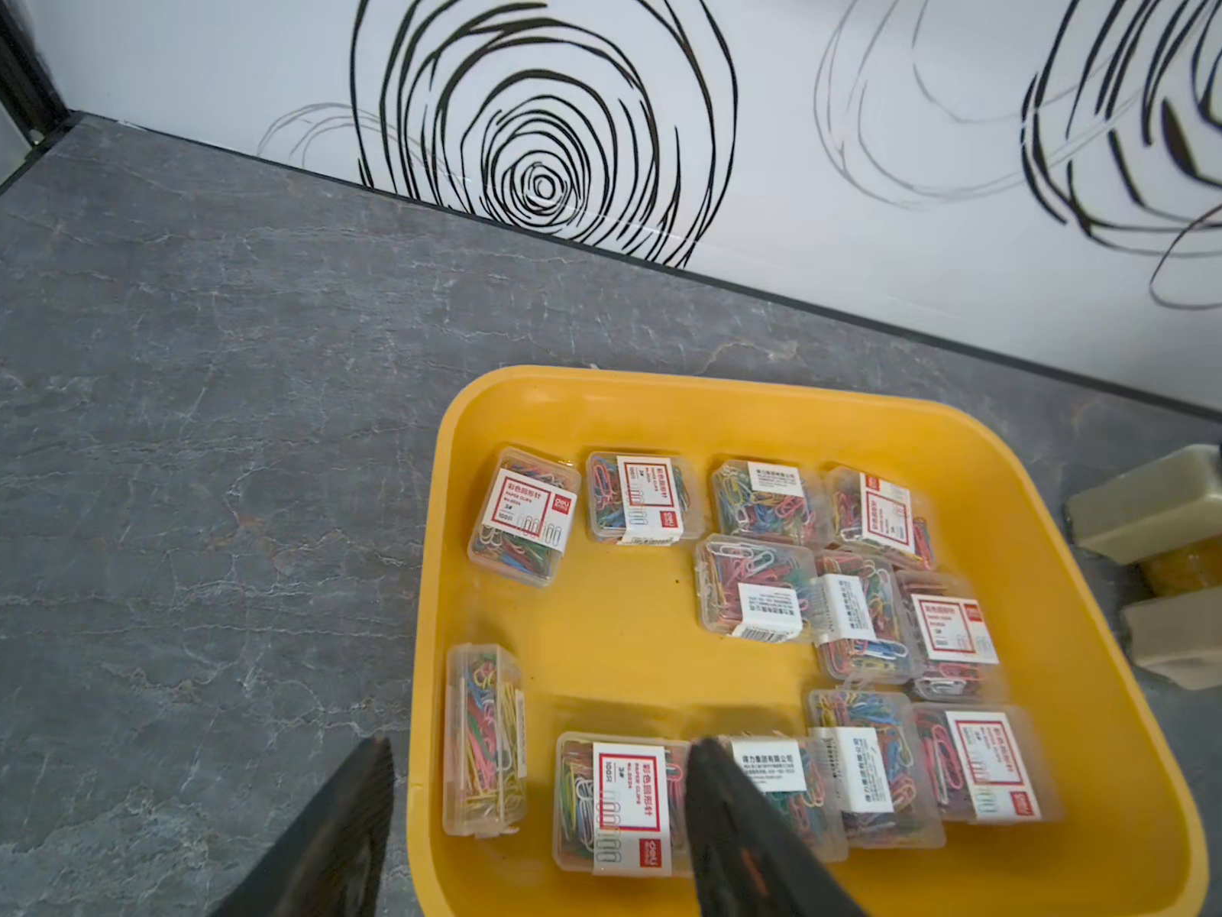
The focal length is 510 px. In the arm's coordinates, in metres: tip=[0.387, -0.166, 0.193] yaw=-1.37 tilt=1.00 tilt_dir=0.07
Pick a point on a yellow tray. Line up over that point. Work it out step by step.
Yellow tray: at (624, 666)
Where the gripper would land: (478, 765)
Gap right in the image ≈ 0.082 m
Gap up in the image ≈ 0.046 m
Image right, in the arm's axes = (cos(yaw), sin(yaw)) = (cos(-1.37), sin(-1.37)) = (0.199, -0.980)
Image up, in the arm's axes = (-sin(yaw), cos(yaw)) = (0.980, 0.199)
Move = gap right × image right + gap up × image up = 0.082 × (0.199, -0.980) + 0.046 × (0.980, 0.199) = (0.061, -0.071) m
New position = tip + move = (0.387, -0.166) + (0.061, -0.071) = (0.448, -0.237) m
Distance to move = √(0.061² + (-0.071)²) = 0.094 m
Lined up already (within 0.02 m)? 0.094 ≥ 0.02, so no
